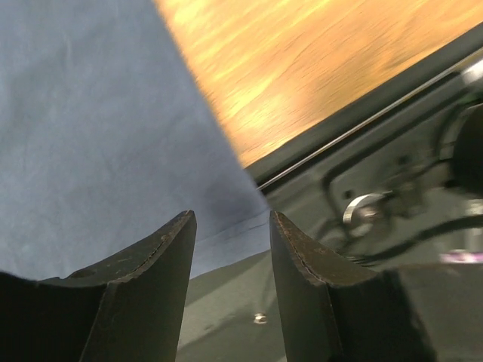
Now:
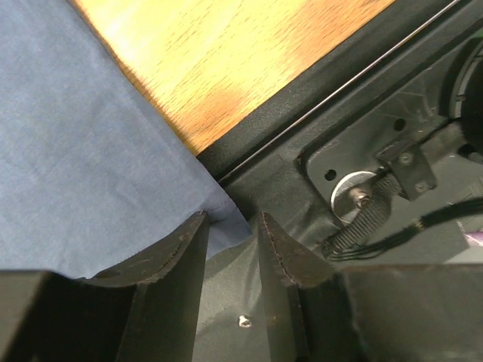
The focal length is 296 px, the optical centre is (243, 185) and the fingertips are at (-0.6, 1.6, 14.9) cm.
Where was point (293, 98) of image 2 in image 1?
[320, 131]
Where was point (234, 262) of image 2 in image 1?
[259, 263]
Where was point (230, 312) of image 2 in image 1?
[250, 309]
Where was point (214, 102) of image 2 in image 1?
[262, 129]
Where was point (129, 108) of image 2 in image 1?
[201, 123]
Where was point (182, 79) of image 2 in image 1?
[242, 108]
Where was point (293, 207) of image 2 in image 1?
[312, 220]
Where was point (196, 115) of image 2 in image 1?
[248, 136]
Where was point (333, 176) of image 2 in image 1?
[348, 196]
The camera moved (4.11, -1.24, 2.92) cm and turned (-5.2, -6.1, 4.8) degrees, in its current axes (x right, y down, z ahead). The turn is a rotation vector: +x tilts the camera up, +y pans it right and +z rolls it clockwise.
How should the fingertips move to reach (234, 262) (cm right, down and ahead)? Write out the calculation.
In image 1: (259, 263)
Lens distortion: small
Without the rotation = (259, 263) rotated by (5.2, 6.1, -4.8) degrees = (296, 233)
Parallax in x = 296 - 234 = 62 px
Pixels from centre = 296 - 243 = 53 px
Depth = (focal length * move right - pixels from centre * move ahead) / parallax = (296 * 4.11 - 53 * 2.92) / 62 = (1216.56 - 154.76) / 62 = 1061.8 / 62 = 17.1 cm
Right of the camera = (x - centre x) * depth / focal length = (234 - 243) * 17.1 / 296 = -0.5 cm
Down from the camera = (y - centre y) * depth / focal length = (262 - 185) * 17.1 / 296 = 4.4 cm
Offset = (right, down, depth) - fingertips = (-0.5, 4.4, 17.1) - (-0.6, 1.6, 14.9) = (0.1, 2.8, 2.2) cm
Would the fingertips close on that exact spot? no
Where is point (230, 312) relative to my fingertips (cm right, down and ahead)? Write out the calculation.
In image 1: (250, 309)
Lens distortion: small
Without the rotation = (250, 309) rotated by (5.2, 6.1, -4.8) degrees = (290, 277)
Parallax in x = 290 - 230 = 60 px
Pixels from centre = 290 - 243 = 47 px
Depth = (focal length * move right - pixels from centre * move ahead) / parallax = (296 * 4.11 - 47 * 2.92) / 60 = (1216.56 - 137.24) / 60 = 1079.32 / 60 = 18.0 cm
Right of the camera = (x - centre x) * depth / focal length = (230 - 243) * 18.0 / 296 = -0.8 cm
Down from the camera = (y - centre y) * depth / focal length = (312 - 185) * 18.0 / 296 = 7.7 cm
Offset = (right, down, depth) - fingertips = (-0.8, 7.7, 18.0) - (-0.6, 1.6, 14.9) = (-0.2, 6.1, 3.1) cm
Would the fingertips close on that exact spot? no
